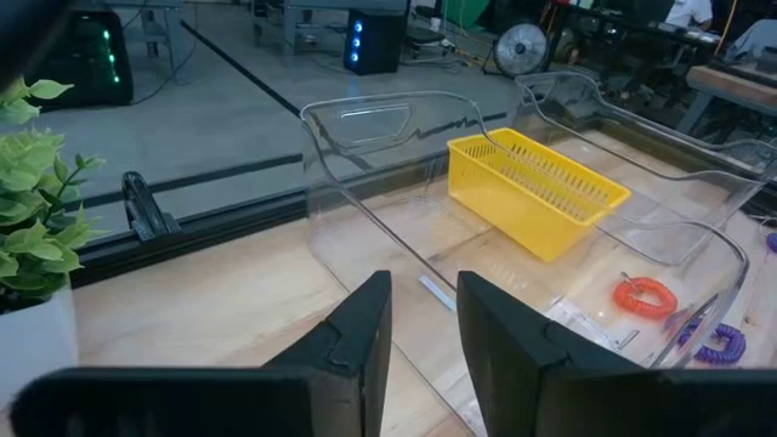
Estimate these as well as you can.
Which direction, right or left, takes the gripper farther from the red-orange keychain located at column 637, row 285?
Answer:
Left
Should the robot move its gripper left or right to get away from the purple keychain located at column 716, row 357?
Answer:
Left
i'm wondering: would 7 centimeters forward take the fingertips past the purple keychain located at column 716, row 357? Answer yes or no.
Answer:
No
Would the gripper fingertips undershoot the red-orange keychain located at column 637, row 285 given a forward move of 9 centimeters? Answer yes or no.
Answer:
Yes
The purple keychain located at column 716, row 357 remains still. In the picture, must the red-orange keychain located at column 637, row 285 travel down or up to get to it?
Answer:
Down
